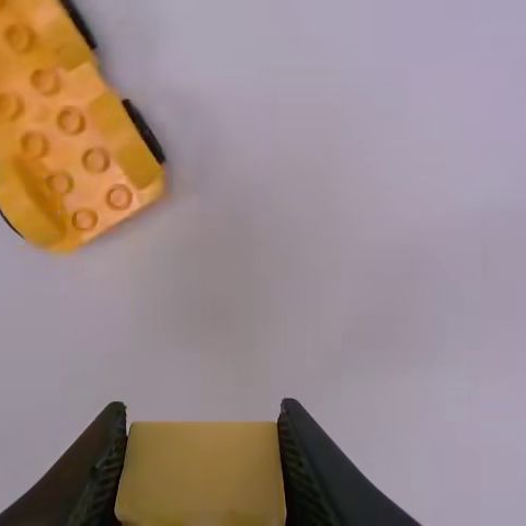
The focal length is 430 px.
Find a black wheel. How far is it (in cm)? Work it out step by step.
Position in the image: (160, 152)
Endpoints: (126, 100), (164, 161)
Size in pixels = sqrt((164 - 126)**2 + (161 - 100)**2) = 72 px
True size ~ 2.6 cm
Depth = focal length * true size / size in pixels = 430 * 2.6 / 72 = 15.5 cm
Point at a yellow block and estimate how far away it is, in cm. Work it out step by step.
Position in the image: (190, 473)
Endpoints: (123, 473), (281, 473)
Size in pixels = 281 - 123 = 158 px
True size ~ 3.0 cm
Depth = focal length * true size / size in pixels = 430 * 3.0 / 158 = 8.2 cm
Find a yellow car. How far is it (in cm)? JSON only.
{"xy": [7, 71], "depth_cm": 14.8}
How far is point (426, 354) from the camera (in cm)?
19.2
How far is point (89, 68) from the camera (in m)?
0.148
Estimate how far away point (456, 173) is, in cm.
17.6
